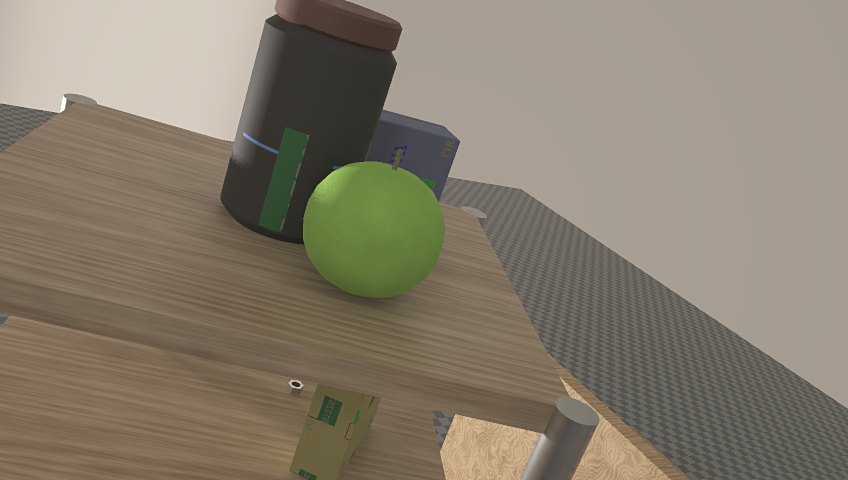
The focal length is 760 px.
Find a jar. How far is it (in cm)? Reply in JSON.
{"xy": [307, 109], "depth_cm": 38.1}
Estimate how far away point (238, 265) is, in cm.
36.7
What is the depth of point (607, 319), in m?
4.395
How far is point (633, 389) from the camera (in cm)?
362.8
